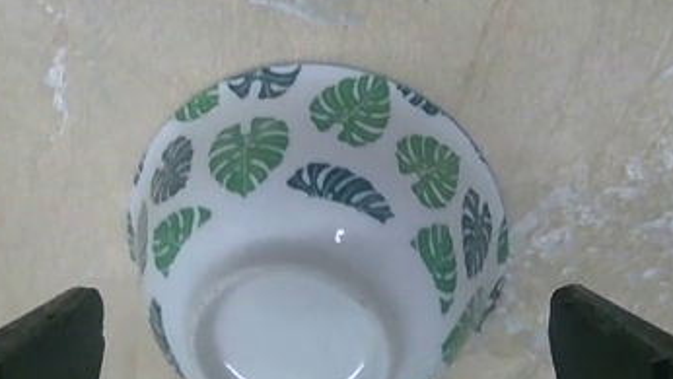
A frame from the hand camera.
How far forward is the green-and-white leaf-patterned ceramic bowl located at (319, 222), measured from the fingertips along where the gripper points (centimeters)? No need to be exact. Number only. 4
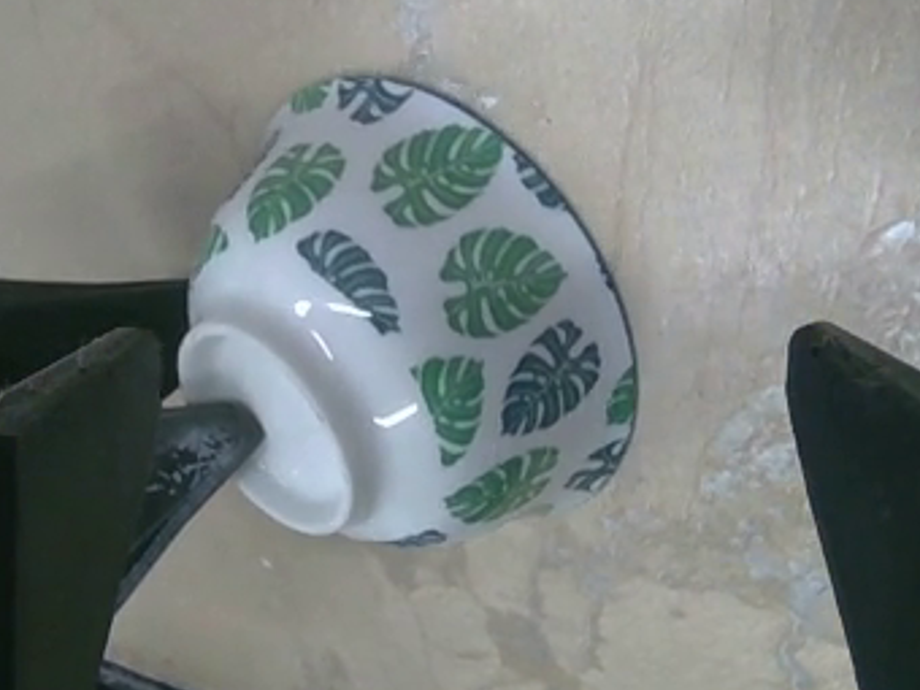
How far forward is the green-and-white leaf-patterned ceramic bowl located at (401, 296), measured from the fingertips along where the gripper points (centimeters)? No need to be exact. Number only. 4
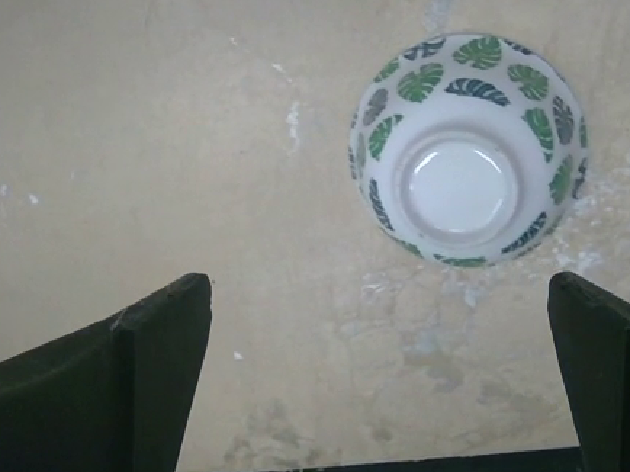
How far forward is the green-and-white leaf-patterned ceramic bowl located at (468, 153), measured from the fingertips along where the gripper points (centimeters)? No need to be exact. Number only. 9
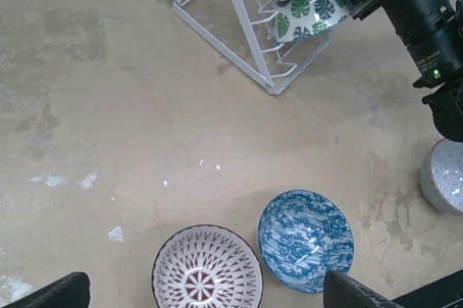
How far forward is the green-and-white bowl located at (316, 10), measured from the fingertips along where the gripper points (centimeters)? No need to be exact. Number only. 41
